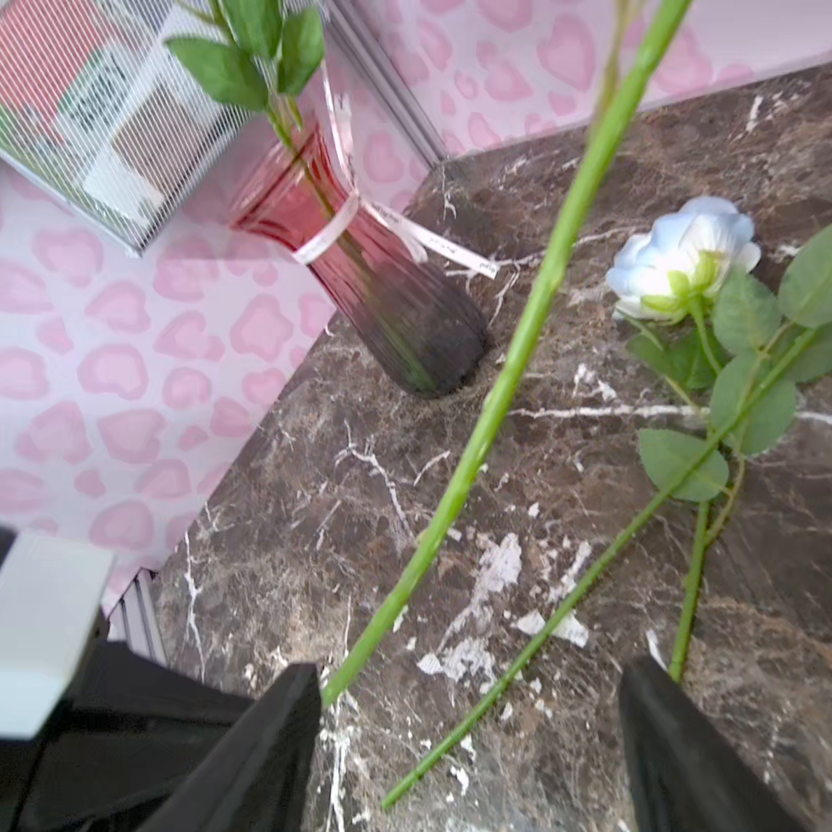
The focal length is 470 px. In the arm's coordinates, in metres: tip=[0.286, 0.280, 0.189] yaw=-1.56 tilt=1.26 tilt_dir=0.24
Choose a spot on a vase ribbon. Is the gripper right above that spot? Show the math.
Vase ribbon: at (420, 238)
Where the gripper would land: (696, 786)
Error right in the picture ≈ -0.079 m
Error up in the picture ≈ 0.326 m
Picture right, in the arm's axes = (cos(yaw), sin(yaw)) = (cos(-1.56), sin(-1.56)) = (0.011, -1.000)
Picture up, in the arm's axes = (-sin(yaw), cos(yaw)) = (1.000, 0.011)
Move = error right · picture right + error up · picture up = -0.079 · (0.011, -1.000) + 0.326 · (1.000, 0.011) = (0.325, 0.083) m
Target = tip + move = (0.286, 0.280) + (0.325, 0.083) = (0.611, 0.363) m
Length of the move = √(0.325² + 0.083²) = 0.335 m
Lined up (within 0.02 m)? 0.335 ≥ 0.02, so no
